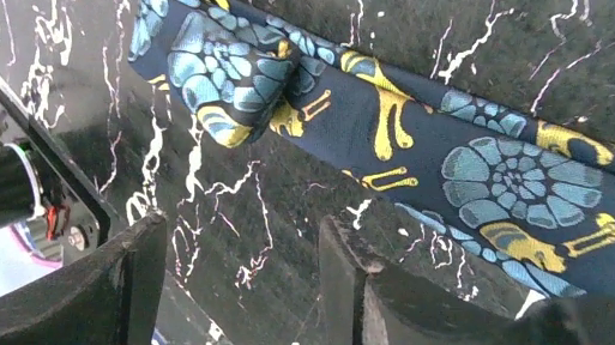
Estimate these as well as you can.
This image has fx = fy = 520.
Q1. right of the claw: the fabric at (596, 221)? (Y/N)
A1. Y

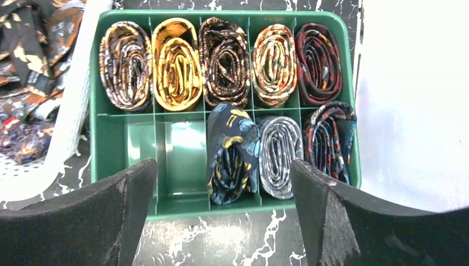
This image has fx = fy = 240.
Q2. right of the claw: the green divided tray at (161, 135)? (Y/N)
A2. N

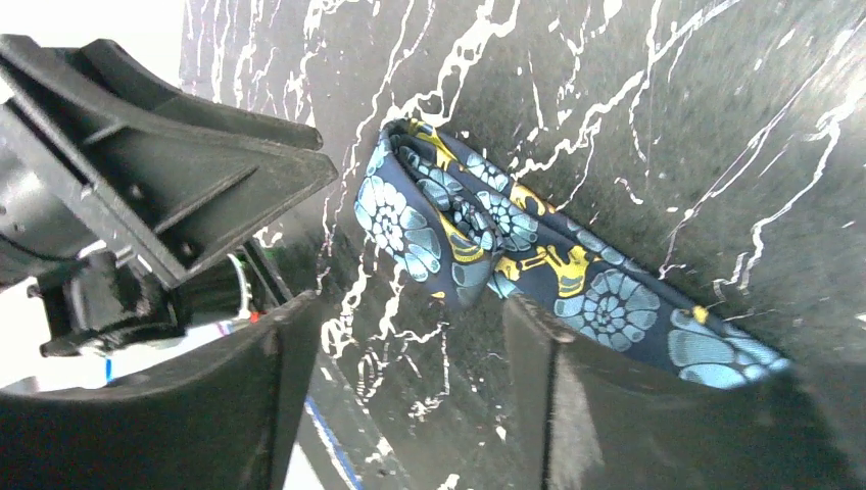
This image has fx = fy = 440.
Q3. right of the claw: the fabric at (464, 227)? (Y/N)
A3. Y

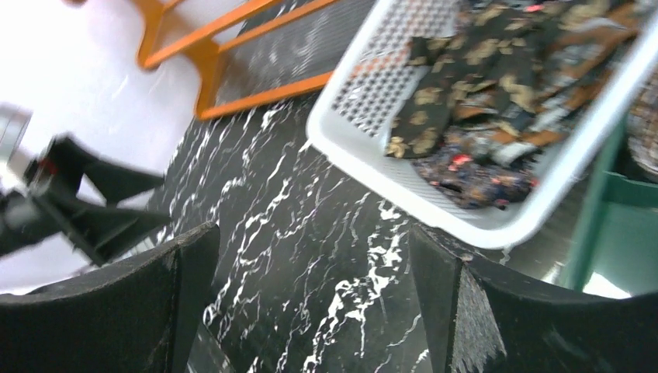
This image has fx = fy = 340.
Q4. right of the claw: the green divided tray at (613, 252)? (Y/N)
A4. Y

